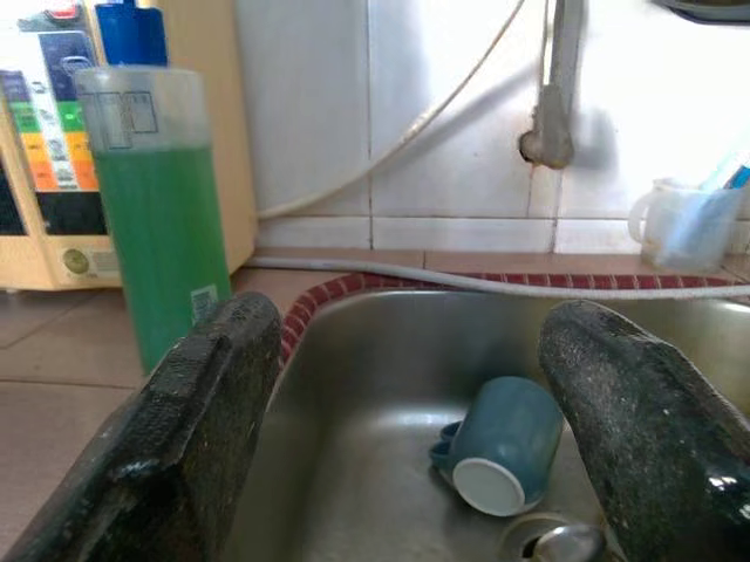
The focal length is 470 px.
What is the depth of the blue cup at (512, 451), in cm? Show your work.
Physical size ≈ 7.8 cm
Edges: (468, 412), (547, 482)
Apparent size = √((547 − 468)² + (482 − 412)²) = 106 px
Depth = focal length × physical size / apparent size = 470 × 7.8 / 106 = 34.6 cm
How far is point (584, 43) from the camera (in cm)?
41.8
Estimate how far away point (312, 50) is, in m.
0.440
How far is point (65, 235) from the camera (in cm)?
33.5
